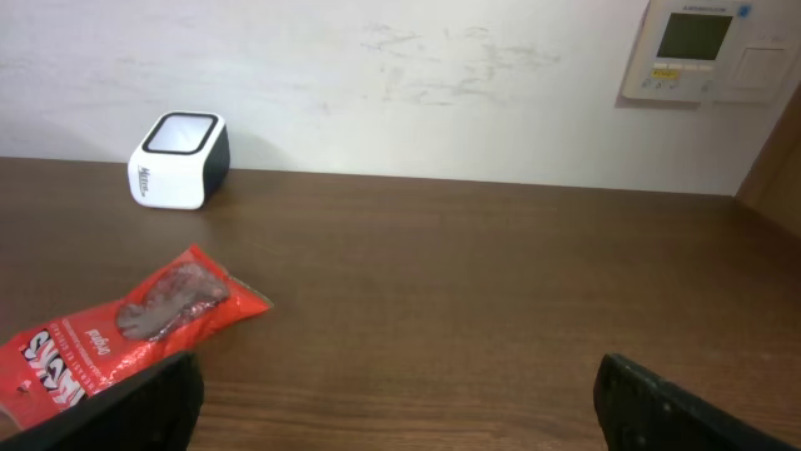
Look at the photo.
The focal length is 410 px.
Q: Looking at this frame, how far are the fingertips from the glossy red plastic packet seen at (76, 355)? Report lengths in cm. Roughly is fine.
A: 26 centimeters
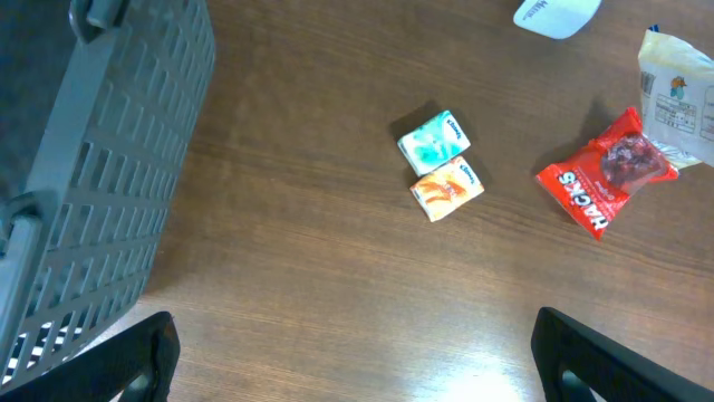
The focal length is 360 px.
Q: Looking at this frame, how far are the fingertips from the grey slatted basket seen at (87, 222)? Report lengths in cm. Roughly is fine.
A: 21 centimeters
